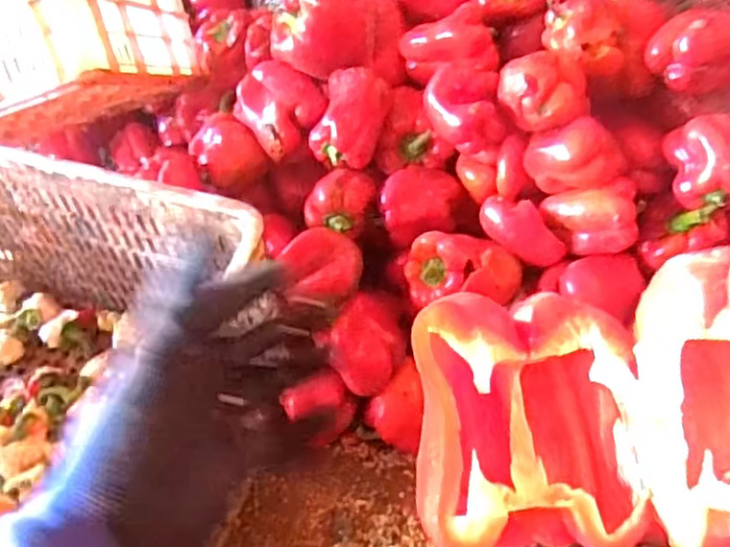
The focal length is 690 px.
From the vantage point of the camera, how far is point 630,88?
809 millimetres

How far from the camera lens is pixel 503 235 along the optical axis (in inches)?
29.80

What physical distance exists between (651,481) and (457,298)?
104 mm

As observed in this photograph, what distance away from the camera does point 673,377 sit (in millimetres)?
265

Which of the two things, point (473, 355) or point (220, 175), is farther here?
point (220, 175)

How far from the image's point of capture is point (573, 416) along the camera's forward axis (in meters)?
0.311

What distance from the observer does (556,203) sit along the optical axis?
762mm

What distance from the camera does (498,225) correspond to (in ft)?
2.494

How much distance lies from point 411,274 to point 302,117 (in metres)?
0.228

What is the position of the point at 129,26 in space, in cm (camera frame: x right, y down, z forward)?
(-29.3, -30.7, 85.3)

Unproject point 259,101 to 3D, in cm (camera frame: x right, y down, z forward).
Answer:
(-12.4, -20.3, 80.8)

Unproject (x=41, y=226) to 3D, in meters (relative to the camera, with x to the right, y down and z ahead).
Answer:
(-0.389, -0.056, 0.826)

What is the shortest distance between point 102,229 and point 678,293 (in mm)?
668

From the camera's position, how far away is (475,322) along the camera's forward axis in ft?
0.947

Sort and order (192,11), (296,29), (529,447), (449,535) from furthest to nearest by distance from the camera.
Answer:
(192,11), (296,29), (529,447), (449,535)

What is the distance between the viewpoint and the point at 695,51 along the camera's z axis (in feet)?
2.425

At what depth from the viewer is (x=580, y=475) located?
29.8cm

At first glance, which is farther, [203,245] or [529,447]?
[203,245]

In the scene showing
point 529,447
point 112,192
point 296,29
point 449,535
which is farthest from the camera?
point 296,29

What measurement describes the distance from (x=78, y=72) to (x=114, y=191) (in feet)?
0.495

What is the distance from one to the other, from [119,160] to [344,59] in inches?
18.43

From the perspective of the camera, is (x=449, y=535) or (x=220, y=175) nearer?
(x=449, y=535)
